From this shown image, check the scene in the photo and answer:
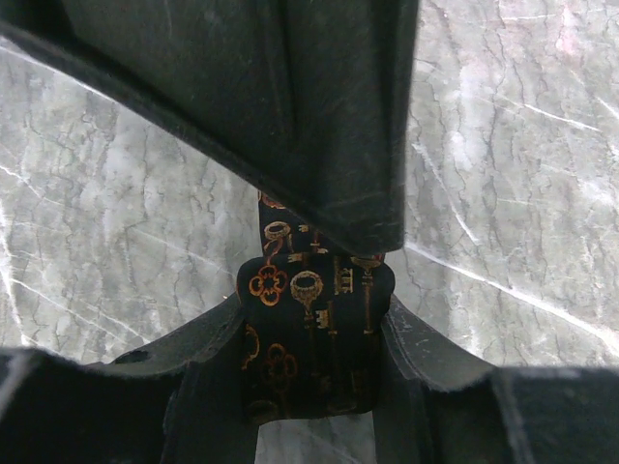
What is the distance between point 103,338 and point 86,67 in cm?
11.8

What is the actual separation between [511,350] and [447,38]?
131 mm

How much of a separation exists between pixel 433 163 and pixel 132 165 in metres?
0.119

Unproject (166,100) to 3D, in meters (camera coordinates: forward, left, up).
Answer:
(0.071, 0.024, 0.022)

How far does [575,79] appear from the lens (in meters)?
0.168

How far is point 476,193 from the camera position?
15.9 centimetres

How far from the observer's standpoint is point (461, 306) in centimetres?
14.9

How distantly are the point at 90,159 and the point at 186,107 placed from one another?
0.394 ft

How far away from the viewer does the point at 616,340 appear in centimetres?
14.3

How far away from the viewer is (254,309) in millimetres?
111

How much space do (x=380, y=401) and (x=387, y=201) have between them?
0.050 m

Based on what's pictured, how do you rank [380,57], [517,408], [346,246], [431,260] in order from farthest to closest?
[431,260], [346,246], [380,57], [517,408]

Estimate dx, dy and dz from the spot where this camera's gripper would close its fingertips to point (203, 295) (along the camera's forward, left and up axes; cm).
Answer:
(0.7, 4.3, -0.5)

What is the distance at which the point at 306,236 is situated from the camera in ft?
0.378

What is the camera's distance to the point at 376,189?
0.278 feet

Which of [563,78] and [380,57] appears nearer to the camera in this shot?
[380,57]

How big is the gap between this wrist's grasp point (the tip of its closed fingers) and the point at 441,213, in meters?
0.054

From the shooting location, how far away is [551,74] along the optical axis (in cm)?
16.9

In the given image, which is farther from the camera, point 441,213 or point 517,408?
point 441,213

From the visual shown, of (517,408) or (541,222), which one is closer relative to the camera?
(517,408)

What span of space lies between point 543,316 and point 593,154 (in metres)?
0.070

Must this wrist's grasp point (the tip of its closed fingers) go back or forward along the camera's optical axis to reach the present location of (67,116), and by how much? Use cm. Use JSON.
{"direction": "forward", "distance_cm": 2.8}

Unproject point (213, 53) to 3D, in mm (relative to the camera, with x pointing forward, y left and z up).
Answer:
(68, 15, 29)

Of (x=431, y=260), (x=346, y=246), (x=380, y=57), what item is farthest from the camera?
(x=431, y=260)

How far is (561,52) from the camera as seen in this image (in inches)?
6.73

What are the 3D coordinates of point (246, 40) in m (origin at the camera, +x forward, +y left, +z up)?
(0.067, 0.010, 0.031)

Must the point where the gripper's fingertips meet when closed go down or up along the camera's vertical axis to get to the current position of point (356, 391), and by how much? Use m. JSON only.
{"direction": "down", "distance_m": 0.022}
